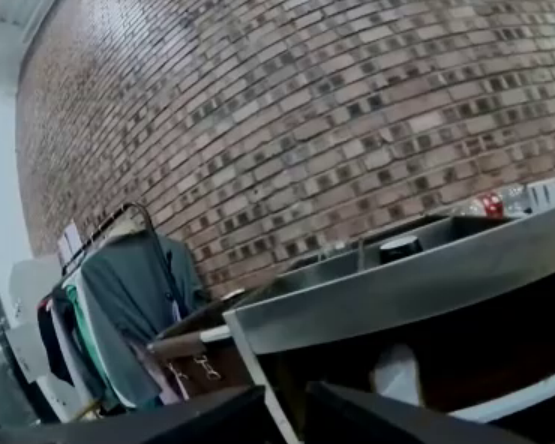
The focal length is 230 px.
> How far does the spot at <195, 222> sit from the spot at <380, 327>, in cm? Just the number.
88.6
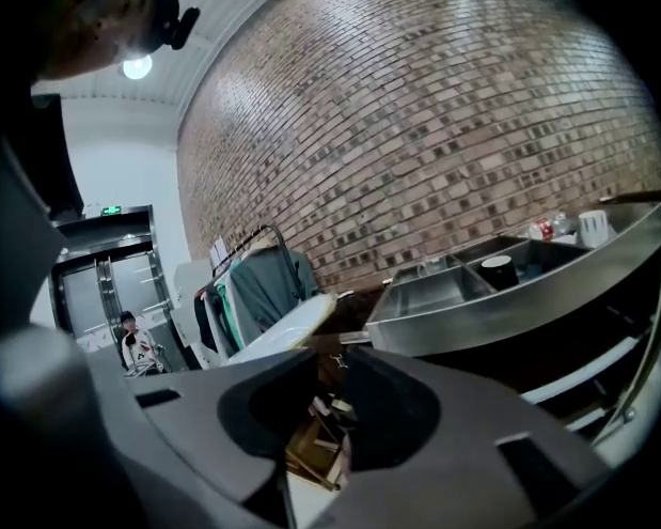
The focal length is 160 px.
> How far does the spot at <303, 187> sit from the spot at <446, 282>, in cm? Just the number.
85.7
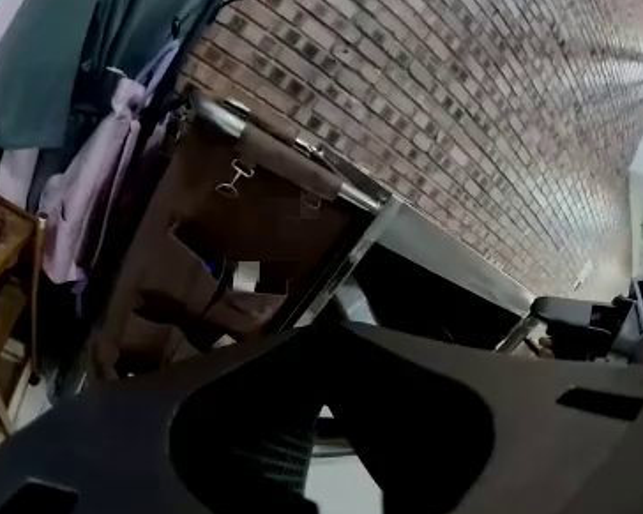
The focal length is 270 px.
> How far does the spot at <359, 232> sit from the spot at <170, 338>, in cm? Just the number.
40.4
